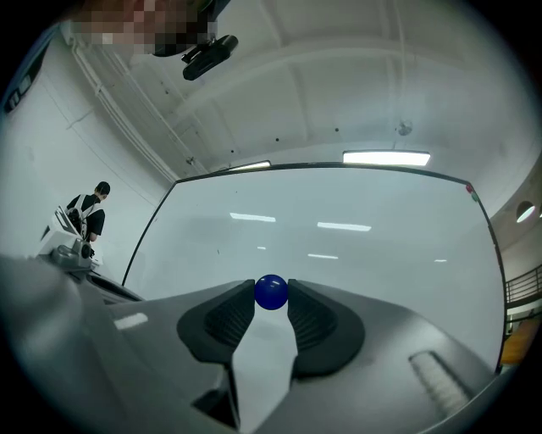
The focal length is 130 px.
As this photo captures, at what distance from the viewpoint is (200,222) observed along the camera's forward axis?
12.50 inches

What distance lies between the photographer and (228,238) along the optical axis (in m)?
0.267

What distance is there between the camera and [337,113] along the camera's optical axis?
1.532 meters

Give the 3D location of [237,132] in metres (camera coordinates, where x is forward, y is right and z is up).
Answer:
(2.148, -0.647, 1.610)

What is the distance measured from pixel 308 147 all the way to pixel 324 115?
1.933ft

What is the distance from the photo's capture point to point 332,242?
20.7cm

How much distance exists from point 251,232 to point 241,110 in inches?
96.47

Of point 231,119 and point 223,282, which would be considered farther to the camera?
point 231,119

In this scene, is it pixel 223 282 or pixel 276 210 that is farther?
pixel 276 210

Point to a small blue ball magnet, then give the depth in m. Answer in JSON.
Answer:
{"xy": [272, 292], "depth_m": 0.093}

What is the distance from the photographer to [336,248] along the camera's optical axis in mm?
199

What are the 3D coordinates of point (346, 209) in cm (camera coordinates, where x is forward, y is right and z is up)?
(23.1, 14.8, 1.4)

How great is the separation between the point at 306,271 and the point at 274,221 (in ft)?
0.374

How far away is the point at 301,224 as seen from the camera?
9.49 inches

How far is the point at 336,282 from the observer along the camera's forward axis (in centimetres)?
17.2

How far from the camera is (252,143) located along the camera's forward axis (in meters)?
2.286

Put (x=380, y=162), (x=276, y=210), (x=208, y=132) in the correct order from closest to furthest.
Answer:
(x=276, y=210) < (x=380, y=162) < (x=208, y=132)

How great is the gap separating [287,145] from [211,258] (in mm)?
2409
